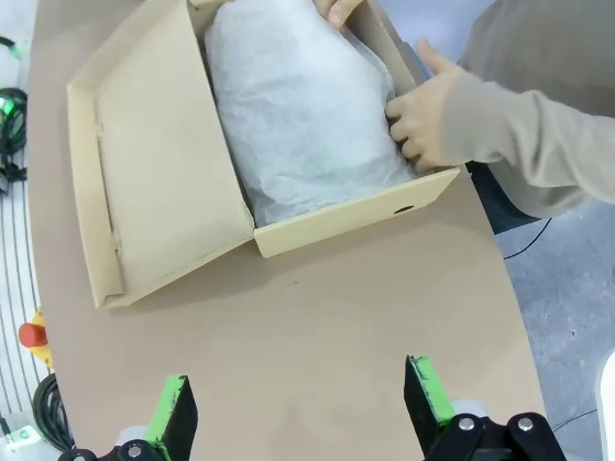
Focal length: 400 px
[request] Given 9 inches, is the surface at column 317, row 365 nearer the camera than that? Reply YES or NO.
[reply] NO.
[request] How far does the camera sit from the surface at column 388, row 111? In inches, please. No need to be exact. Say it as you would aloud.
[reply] Fifteen inches.
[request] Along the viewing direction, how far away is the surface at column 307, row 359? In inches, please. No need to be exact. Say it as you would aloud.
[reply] Seventeen inches.
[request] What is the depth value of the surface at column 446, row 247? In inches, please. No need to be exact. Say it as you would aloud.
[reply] Seventeen inches.
